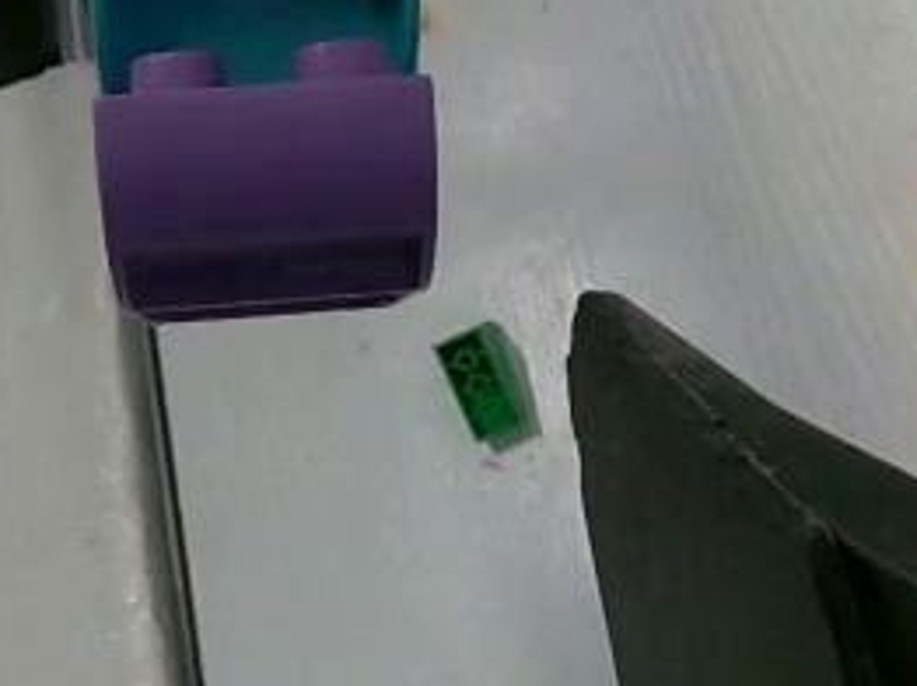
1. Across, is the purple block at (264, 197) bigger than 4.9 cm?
No
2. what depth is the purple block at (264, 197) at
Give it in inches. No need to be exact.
Around 5 in
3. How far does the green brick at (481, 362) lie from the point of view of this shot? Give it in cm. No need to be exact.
Around 41 cm
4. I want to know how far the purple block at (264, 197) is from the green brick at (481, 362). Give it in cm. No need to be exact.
Around 29 cm
